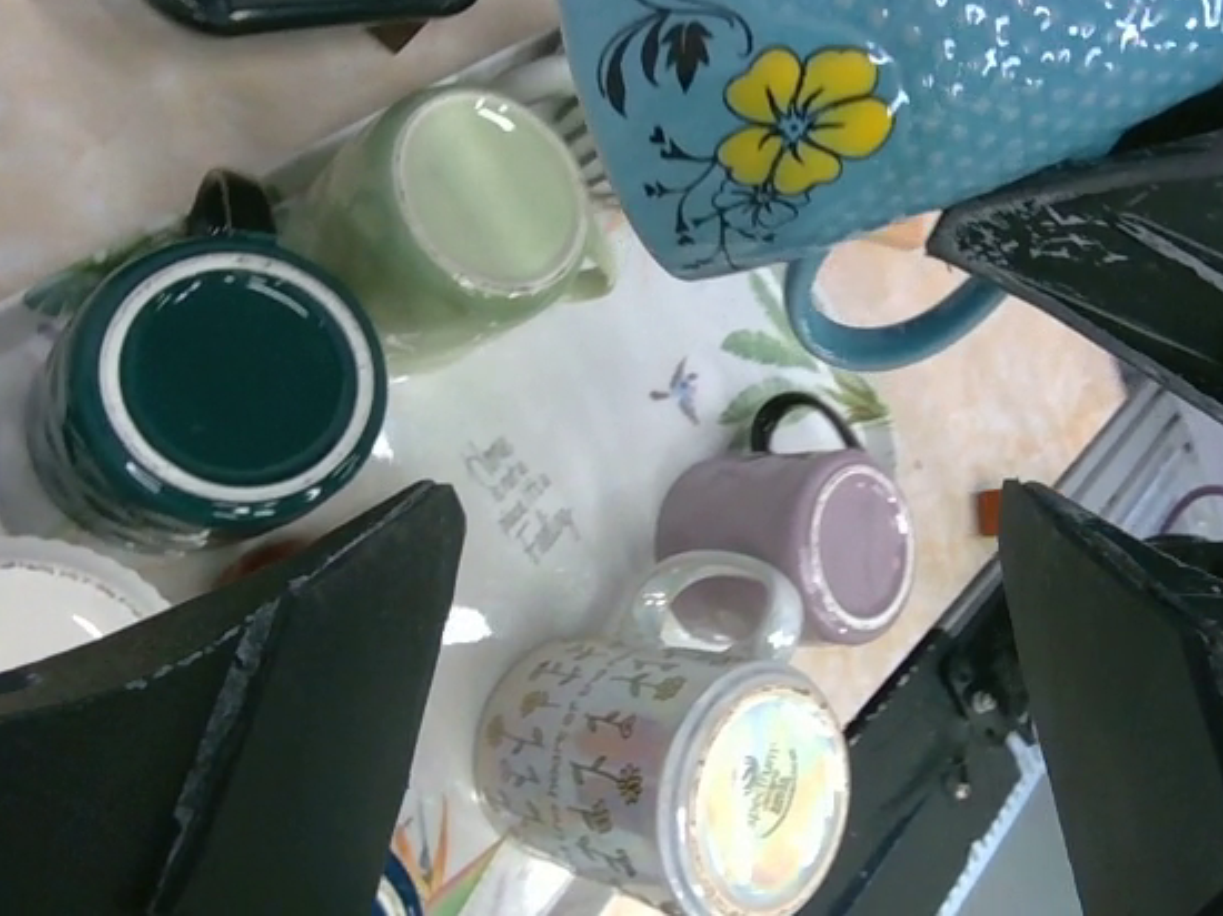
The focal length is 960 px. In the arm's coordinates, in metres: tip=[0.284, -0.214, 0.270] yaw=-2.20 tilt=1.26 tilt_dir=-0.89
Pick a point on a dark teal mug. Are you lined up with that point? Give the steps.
Dark teal mug: at (207, 394)
Going straight down, the gripper lands at: (267, 596)
Offset right in the picture ≈ -0.045 m
Offset up in the picture ≈ 0.045 m
Picture right, in the arm's axes = (cos(yaw), sin(yaw)) = (cos(-2.20), sin(-2.20)) = (-0.589, -0.808)
Picture up, in the arm's axes = (-sin(yaw), cos(yaw)) = (0.808, -0.589)
Move = offset right × picture right + offset up × picture up = -0.045 × (-0.589, -0.808) + 0.045 × (0.808, -0.589) = (0.063, 0.010) m
New position = tip + move = (0.284, -0.214) + (0.063, 0.010) = (0.347, -0.204) m
Distance to move = √(0.063² + 0.010²) = 0.064 m
Lined up (within 0.02 m)? 0.064 ≥ 0.02, so no
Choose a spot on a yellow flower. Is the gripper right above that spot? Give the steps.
Yellow flower: at (817, 116)
Going straight down, the gripper lands at: (267, 596)
Offset right in the picture ≈ 0.002 m
Offset up in the picture ≈ 0.061 m
Picture right, in the arm's axes = (cos(yaw), sin(yaw)) = (cos(-2.20), sin(-2.20)) = (-0.589, -0.808)
Picture up, in the arm's axes = (-sin(yaw), cos(yaw)) = (0.808, -0.589)
Move = offset right × picture right + offset up × picture up = 0.002 × (-0.589, -0.808) + 0.061 × (0.808, -0.589) = (0.048, -0.038) m
New position = tip + move = (0.284, -0.214) + (0.048, -0.038) = (0.332, -0.252) m
Distance to move = √(0.048² + (-0.038)²) = 0.061 m
Lined up (within 0.02 m)? 0.061 ≥ 0.02, so no
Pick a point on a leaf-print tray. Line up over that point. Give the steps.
Leaf-print tray: at (574, 414)
Going straight down, the gripper lands at: (267, 596)
Offset right in the picture ≈ 0.117 m
Offset up in the picture ≈ 0.085 m
Picture right, in the arm's axes = (cos(yaw), sin(yaw)) = (cos(-2.20), sin(-2.20)) = (-0.589, -0.808)
Picture up, in the arm's axes = (-sin(yaw), cos(yaw)) = (0.808, -0.589)
Move = offset right × picture right + offset up × picture up = 0.117 × (-0.589, -0.808) + 0.085 × (0.808, -0.589) = (0.000, -0.145) m
New position = tip + move = (0.284, -0.214) + (0.000, -0.145) = (0.284, -0.359) m
Distance to move = √(0.000² + (-0.145)²) = 0.145 m
Lined up to begin with (within 0.02 m)? 0.145 ≥ 0.02, so no
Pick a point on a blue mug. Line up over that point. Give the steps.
Blue mug: at (883, 27)
Going straight down, the gripper lands at: (267, 596)
Offset right in the picture ≈ 0.004 m
Offset up in the picture ≈ 0.071 m
Picture right, in the arm's axes = (cos(yaw), sin(yaw)) = (cos(-2.20), sin(-2.20)) = (-0.589, -0.808)
Picture up, in the arm's axes = (-sin(yaw), cos(yaw)) = (0.808, -0.589)
Move = offset right × picture right + offset up × picture up = 0.004 × (-0.589, -0.808) + 0.071 × (0.808, -0.589) = (0.055, -0.045) m
New position = tip + move = (0.284, -0.214) + (0.055, -0.045) = (0.339, -0.259) m
Distance to move = √(0.055² + (-0.045)²) = 0.071 m
Lined up to begin with (within 0.02 m)? 0.071 ≥ 0.02, so no
